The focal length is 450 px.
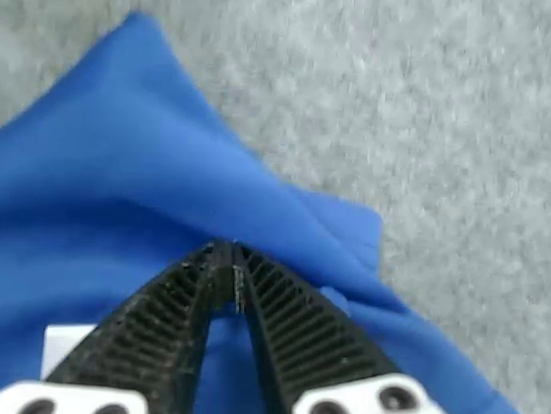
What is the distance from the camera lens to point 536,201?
194 millimetres

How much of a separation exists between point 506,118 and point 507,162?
0.062 feet

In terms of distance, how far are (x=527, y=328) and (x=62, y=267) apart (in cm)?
17.8

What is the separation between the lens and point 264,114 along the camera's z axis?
6.62 inches

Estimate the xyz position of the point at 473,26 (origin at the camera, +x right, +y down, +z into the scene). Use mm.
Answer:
(85, -77, 192)

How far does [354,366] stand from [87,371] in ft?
0.164

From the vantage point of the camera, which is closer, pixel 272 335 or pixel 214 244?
pixel 272 335

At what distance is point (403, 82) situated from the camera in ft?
0.598

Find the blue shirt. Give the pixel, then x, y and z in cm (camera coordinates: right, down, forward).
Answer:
[101,178], at (-5.4, -0.9, 13.9)

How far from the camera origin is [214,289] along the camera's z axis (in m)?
0.120

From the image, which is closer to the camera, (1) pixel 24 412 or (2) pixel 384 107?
(1) pixel 24 412

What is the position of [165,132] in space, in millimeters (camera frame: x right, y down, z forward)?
(-36, -24, 144)

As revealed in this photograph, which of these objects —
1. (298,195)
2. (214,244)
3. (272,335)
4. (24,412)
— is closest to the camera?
(24,412)

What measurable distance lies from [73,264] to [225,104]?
0.250 feet

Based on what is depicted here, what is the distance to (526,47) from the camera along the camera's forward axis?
0.648 ft

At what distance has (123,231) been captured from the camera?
14.3 centimetres

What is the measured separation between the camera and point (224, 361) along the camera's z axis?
0.469ft

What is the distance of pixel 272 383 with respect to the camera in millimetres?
90
